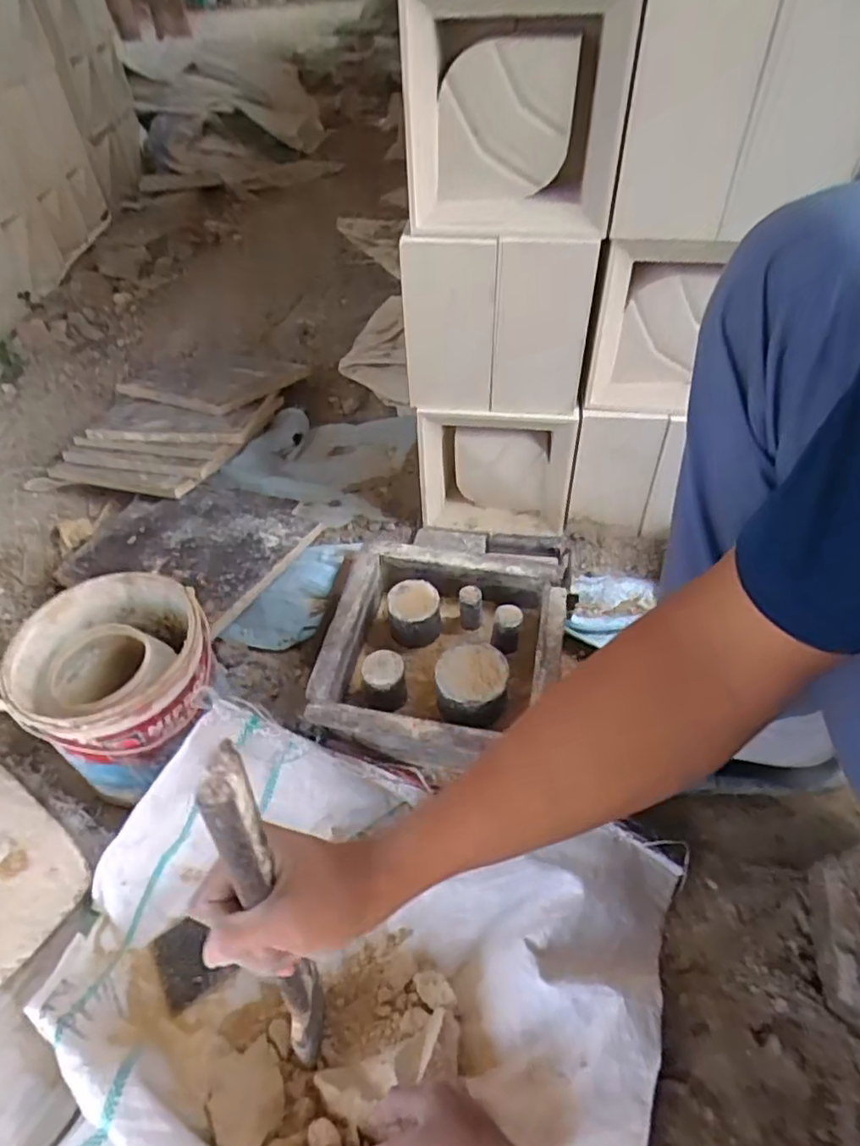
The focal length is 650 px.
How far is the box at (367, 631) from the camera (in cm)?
73.4
